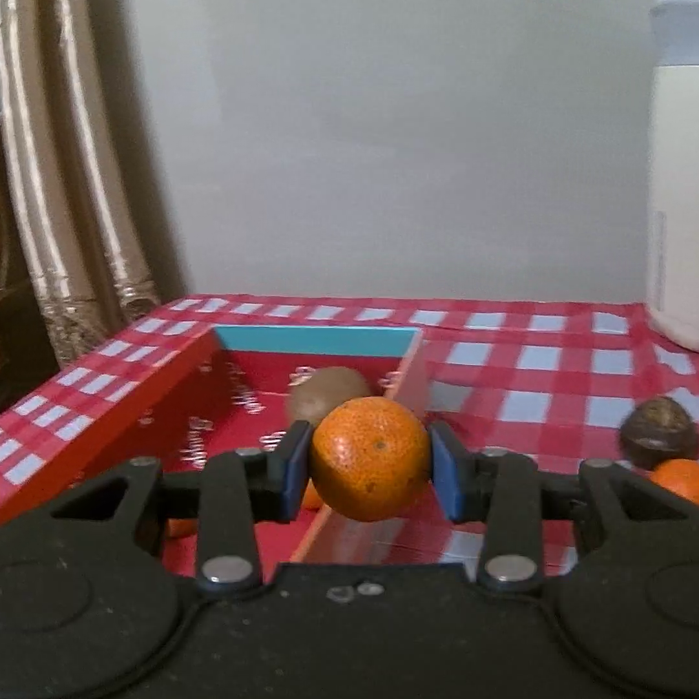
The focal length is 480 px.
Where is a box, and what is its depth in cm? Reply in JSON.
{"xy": [219, 396], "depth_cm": 34.1}
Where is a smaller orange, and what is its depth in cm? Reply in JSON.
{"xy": [686, 478], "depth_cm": 16.5}
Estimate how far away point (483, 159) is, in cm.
43.1
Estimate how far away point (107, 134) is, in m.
0.567
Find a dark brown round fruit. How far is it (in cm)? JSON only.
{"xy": [661, 431], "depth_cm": 20.7}
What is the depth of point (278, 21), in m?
0.455
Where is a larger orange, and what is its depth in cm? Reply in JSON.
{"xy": [370, 449], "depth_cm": 11.5}
